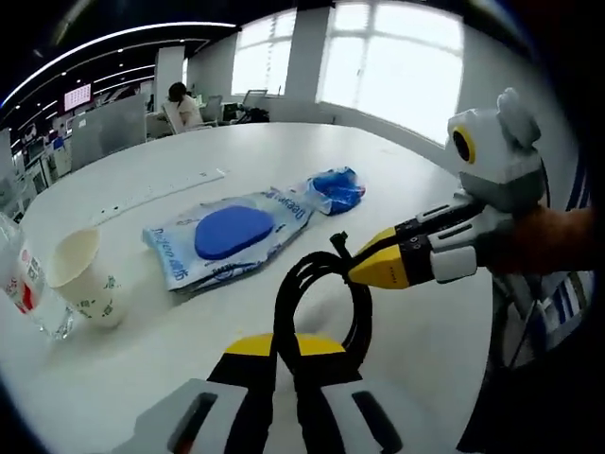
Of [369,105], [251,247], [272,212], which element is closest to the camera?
[251,247]

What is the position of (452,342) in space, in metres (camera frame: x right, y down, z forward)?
(0.189, 0.123, 0.163)

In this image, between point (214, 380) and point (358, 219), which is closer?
point (214, 380)

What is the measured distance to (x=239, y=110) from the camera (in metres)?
2.367

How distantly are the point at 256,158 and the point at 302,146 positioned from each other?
0.190m

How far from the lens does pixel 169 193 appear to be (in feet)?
1.069

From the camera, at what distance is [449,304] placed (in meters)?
0.204

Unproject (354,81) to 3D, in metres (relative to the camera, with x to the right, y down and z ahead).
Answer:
(0.837, -2.271, 2.123)

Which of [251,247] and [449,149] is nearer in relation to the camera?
[251,247]

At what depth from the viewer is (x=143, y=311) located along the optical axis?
16.2 cm

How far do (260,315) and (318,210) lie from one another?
0.634ft

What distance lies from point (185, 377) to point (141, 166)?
1.886ft

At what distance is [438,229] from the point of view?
0.449 ft

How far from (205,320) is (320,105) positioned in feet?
10.596

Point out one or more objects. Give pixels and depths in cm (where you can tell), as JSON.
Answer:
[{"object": "white strip", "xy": [156, 190], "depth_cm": 33.1}, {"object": "white round table", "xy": [112, 377]}, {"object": "paper cup", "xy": [83, 278]}, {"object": "small blue packet", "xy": [332, 186], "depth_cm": 38.3}, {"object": "blue lid", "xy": [227, 236], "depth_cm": 24.1}, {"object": "coiled black cable", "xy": [283, 304]}]

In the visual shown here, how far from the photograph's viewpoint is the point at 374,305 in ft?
0.665

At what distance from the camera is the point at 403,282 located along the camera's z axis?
11.5 centimetres

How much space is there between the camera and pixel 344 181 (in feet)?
1.322
